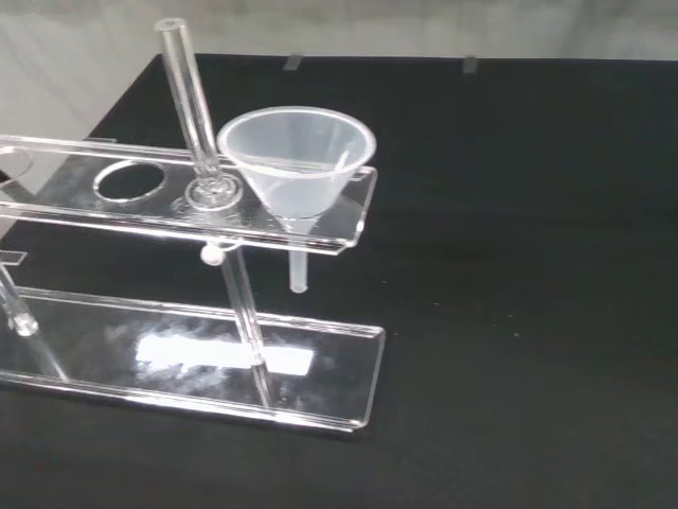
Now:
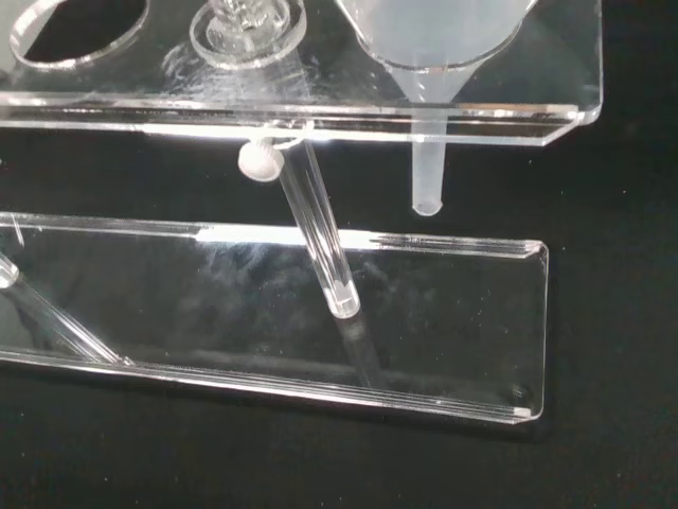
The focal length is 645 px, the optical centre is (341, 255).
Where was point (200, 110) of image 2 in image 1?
[187, 227]
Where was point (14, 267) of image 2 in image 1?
[35, 323]
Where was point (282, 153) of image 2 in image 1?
[224, 252]
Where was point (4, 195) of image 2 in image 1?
[27, 276]
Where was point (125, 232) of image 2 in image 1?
[113, 306]
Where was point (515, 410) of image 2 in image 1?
[350, 421]
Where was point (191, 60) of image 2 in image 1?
[185, 205]
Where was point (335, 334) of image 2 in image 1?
[248, 374]
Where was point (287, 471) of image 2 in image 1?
[207, 454]
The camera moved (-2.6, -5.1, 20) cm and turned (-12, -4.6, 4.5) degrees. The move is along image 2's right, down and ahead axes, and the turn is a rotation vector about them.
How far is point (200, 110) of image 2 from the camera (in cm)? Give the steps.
In image 1: (187, 227)
Lens distortion: small
Corrected for the turn = (187, 227) rotated by (12, 4.6, -4.5) degrees = (230, 101)
Disparity in x = 230 − 200 = 30 px
Pixels from centre = 230 − 341 = -111 px
Depth = (focal length × move right − pixels from centre × move ahead) ÷ disparity = (645 × (-2.6) − (-111) × 20) ÷ 30 = (-1677 − (-2220)) ÷ 30 = 543 ÷ 30 = 18.1 cm
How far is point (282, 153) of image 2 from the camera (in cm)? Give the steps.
In image 1: (224, 252)
Lens distortion: small
Corrected for the turn = (224, 252) rotated by (12, 4.6, -4.5) degrees = (270, 123)
Disparity in y = 123 − 153 = -30 px
Pixels from centre = 123 − 255 = -132 px
Depth = (focal length × move down − pixels from centre × move ahead) ÷ disparity = (645 × (-5.1) − (-132) × 20) ÷ (-30) = (-3289.5 − (-2640)) ÷ (-30) = -649.5 ÷ (-30) = 21.6 cm
